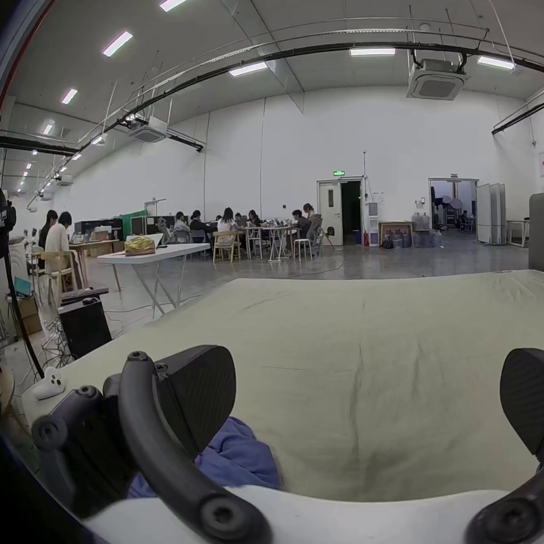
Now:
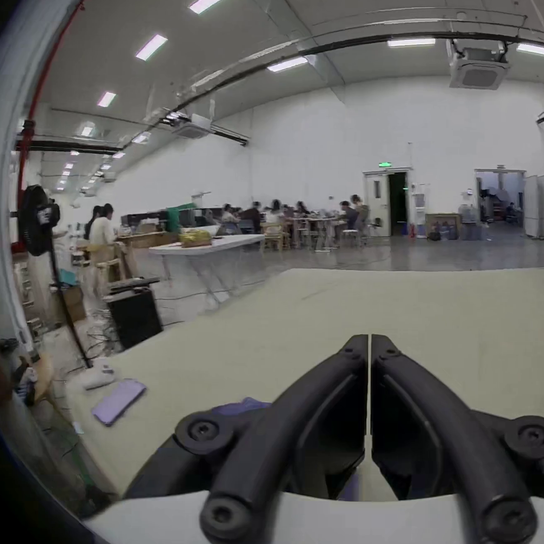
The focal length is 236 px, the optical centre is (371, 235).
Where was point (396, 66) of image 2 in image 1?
[354, 75]
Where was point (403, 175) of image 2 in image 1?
[357, 183]
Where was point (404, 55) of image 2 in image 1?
[364, 64]
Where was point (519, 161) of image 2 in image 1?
[472, 170]
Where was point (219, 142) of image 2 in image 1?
[175, 147]
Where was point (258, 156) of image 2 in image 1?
[212, 162]
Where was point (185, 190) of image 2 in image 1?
[139, 198]
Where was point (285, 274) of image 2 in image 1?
[231, 284]
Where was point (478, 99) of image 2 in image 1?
[434, 110]
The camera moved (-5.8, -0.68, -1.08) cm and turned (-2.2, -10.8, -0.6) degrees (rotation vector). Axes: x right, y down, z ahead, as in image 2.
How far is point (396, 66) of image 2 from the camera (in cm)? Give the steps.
In image 1: (354, 75)
Lens distortion: too large to triangulate
Depth by eye ≈ 611.9 cm
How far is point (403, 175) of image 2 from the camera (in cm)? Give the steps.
In image 1: (357, 183)
Lens distortion: small
Corrected for the turn = (357, 183) rotated by (2.2, 10.8, 0.6) degrees = (402, 173)
Parallax in y = 173 - 175 = -2 px, too small to triangulate
Depth by eye ≈ 746.3 cm
